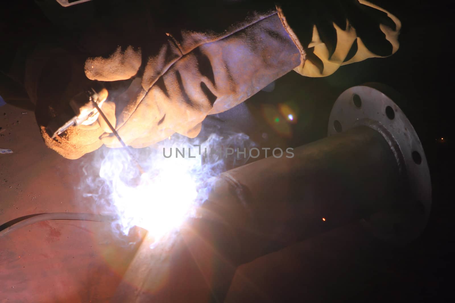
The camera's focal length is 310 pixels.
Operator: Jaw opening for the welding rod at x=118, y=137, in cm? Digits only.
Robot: 0.3
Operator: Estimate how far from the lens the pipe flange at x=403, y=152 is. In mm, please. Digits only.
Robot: 403
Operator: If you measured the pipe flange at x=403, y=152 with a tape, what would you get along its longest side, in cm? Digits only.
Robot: 21.7
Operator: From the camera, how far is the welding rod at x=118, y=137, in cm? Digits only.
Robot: 36.4
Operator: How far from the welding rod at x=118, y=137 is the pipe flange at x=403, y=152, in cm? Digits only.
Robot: 36.1
